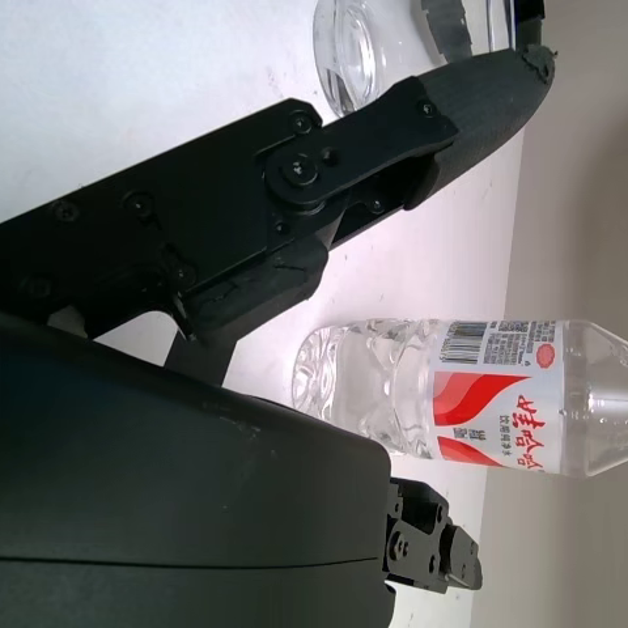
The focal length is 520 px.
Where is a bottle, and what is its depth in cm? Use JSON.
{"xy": [561, 398], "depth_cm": 17.8}
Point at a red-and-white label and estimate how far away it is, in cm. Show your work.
Location: (495, 372)
Endpoints: (497, 322), (497, 465)
Span in the image = 465 - 322 = 143 px
True span ≈ 5.5 cm
Distance from the camera = focal length * true span / span in the image = 520 * 5.5 / 143 = 20.0 cm
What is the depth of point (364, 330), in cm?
23.3
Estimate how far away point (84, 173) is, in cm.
13.8
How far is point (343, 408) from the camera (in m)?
0.225
